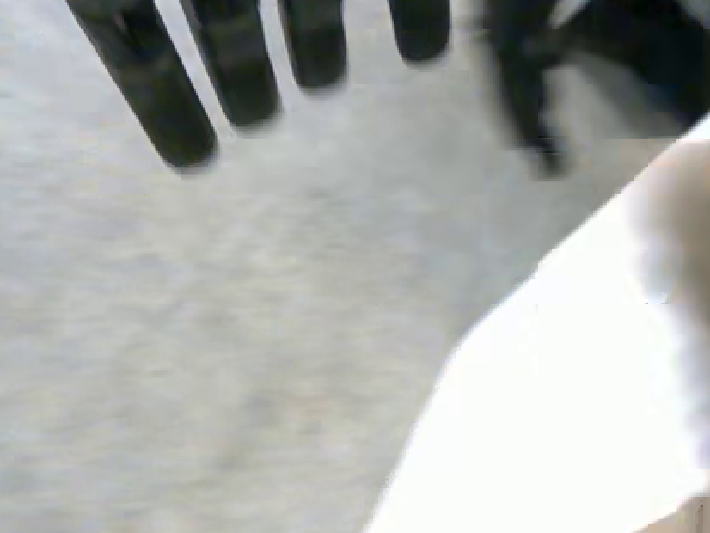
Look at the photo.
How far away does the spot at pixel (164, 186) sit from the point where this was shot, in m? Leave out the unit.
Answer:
0.81
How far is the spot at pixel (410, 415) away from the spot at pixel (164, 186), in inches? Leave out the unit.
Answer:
15
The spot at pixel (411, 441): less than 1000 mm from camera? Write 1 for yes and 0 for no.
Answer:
1
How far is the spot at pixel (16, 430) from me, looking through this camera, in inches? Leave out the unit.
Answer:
24
